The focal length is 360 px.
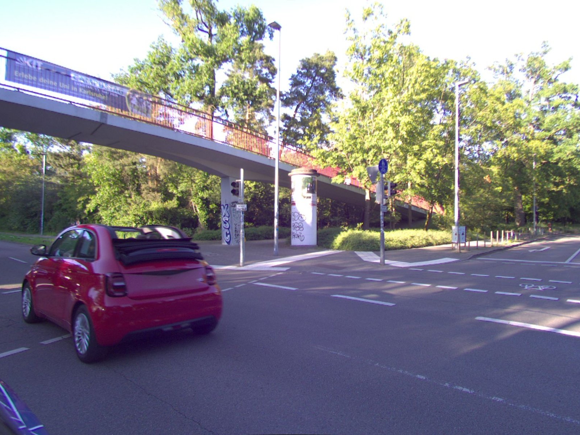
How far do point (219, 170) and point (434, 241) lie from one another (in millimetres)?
13425

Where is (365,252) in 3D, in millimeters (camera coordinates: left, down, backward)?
(-3697, 1651, -17593)

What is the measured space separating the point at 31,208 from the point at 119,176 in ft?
79.3

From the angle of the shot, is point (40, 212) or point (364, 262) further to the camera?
point (40, 212)

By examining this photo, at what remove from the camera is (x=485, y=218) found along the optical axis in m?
32.5

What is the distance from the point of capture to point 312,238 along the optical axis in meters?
18.6

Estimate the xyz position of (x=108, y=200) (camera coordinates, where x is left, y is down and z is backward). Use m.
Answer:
(14.73, -1.36, -29.56)

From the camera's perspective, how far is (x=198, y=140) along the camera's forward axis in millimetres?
17263

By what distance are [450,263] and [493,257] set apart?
3.62 meters

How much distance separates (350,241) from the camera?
736 inches

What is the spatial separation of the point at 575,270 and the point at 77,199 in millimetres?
36613

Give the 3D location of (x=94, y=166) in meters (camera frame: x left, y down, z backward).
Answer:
(15.80, -3.97, -29.45)

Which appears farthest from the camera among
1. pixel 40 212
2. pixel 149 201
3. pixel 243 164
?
pixel 40 212

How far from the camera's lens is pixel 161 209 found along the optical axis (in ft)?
92.5

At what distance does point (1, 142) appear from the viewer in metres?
61.4

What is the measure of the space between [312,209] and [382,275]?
7961 mm

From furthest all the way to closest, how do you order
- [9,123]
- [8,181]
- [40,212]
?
1. [8,181]
2. [40,212]
3. [9,123]

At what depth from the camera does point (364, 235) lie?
18780mm

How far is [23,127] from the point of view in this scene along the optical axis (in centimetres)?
1399

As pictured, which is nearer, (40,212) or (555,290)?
(555,290)

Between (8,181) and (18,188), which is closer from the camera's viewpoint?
(18,188)

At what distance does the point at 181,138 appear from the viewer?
54.4 feet

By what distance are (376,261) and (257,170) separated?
32.3 ft
